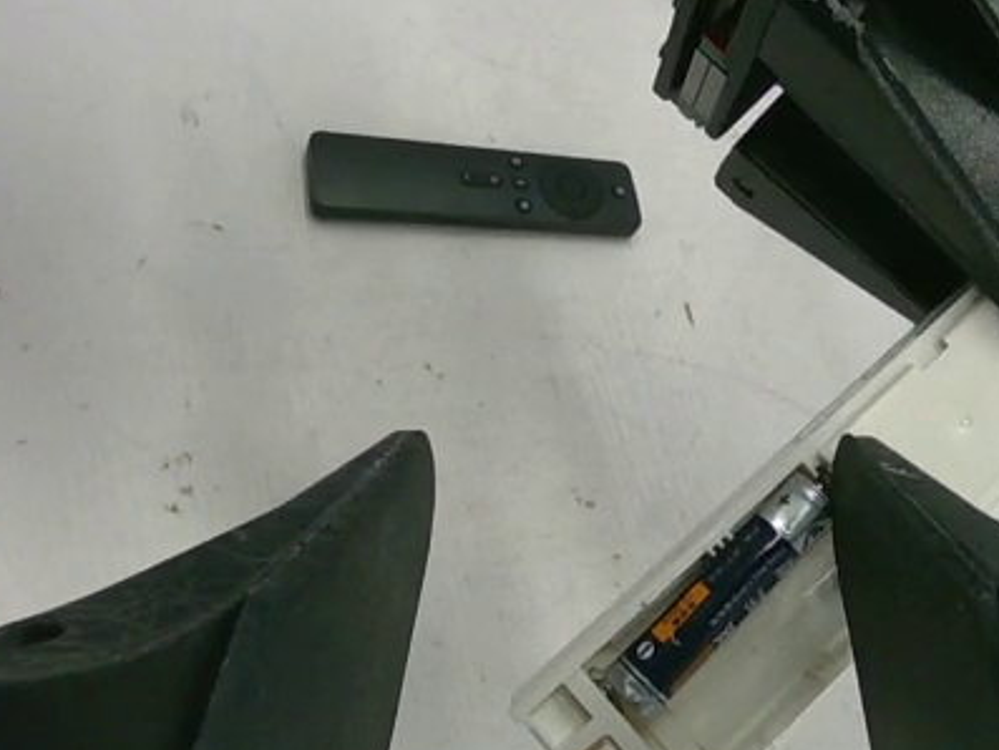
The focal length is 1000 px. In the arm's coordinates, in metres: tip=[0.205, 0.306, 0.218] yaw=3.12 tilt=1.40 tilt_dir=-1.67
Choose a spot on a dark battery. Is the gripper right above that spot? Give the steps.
Dark battery: pixel (743, 567)
Spot straight below the gripper: (347, 699)
Offset right in the image ~ 0.016 m
Offset up in the image ~ -0.016 m, ignoring height (the point only appears above the landing spot because of the viewpoint)
Image right, in the arm's axes = (cos(yaw), sin(yaw)) = (cos(3.12), sin(3.12)) = (-1.000, 0.022)
Image up, in the arm's axes = (-sin(yaw), cos(yaw)) = (-0.022, -1.000)
Move = offset right * image right + offset up * image up = 0.016 * (-1.000, 0.022) + (-0.016) * (-0.022, -1.000) = (-0.016, 0.016) m
Target = tip + move = (0.205, 0.306) + (-0.016, 0.016) = (0.189, 0.322) m
Distance to move = sqrt((-0.016)**2 + 0.016**2) = 0.023 m
Lined up (within 0.02 m)? 0.023 >= 0.02, so no
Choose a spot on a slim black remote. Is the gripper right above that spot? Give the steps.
Slim black remote: pixel (358, 177)
Spot straight below the gripper: (347, 699)
Offset right in the image ~ -0.027 m
Offset up in the image ~ 0.202 m
Image right, in the arm's axes = (cos(yaw), sin(yaw)) = (cos(3.12), sin(3.12)) = (-1.000, 0.022)
Image up, in the arm's axes = (-sin(yaw), cos(yaw)) = (-0.022, -1.000)
Move = offset right * image right + offset up * image up = -0.027 * (-1.000, 0.022) + 0.202 * (-0.022, -1.000) = (0.023, -0.203) m
Target = tip + move = (0.205, 0.306) + (0.023, -0.203) = (0.228, 0.103) m
Distance to move = sqrt(0.023**2 + (-0.203)**2) = 0.204 m
Lined up (within 0.02 m)? 0.204 >= 0.02, so no
